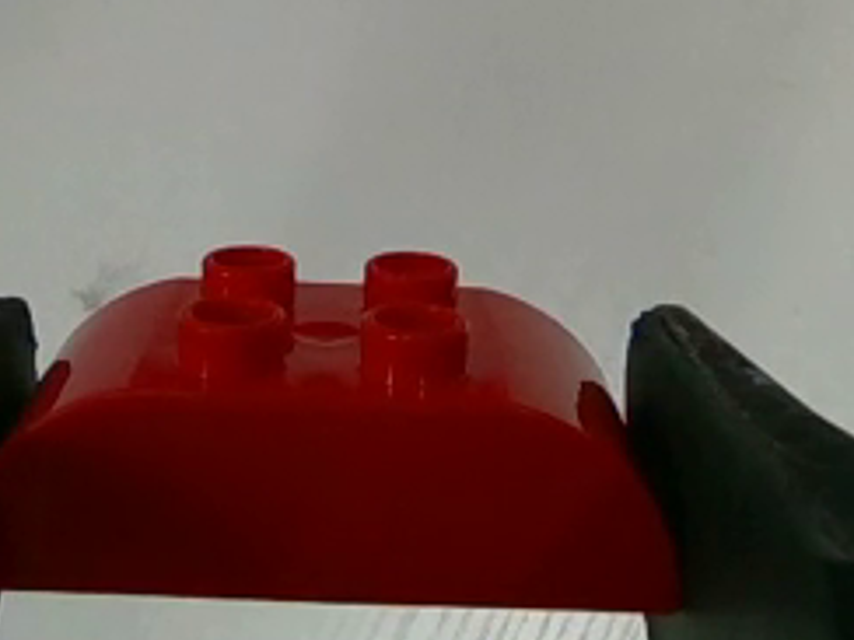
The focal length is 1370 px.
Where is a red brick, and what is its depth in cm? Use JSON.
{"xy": [313, 459], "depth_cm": 11.3}
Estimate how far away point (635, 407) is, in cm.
13.6
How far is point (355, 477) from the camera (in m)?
0.113
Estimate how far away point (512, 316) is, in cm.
13.8
